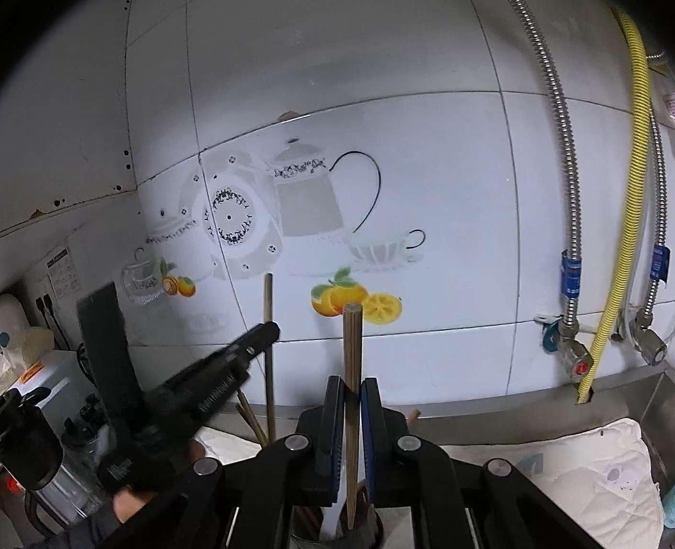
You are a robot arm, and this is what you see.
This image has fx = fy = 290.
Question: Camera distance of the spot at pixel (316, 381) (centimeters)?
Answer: About 36.6 centimeters

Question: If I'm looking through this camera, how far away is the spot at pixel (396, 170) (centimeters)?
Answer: About 26.4 centimeters

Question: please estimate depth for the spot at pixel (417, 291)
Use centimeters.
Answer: About 29.9 centimeters

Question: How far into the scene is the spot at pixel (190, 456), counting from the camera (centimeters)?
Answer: About 14.9 centimeters

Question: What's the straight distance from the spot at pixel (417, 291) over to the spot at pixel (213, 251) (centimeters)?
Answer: About 24.2 centimeters

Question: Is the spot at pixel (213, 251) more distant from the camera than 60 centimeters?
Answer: No

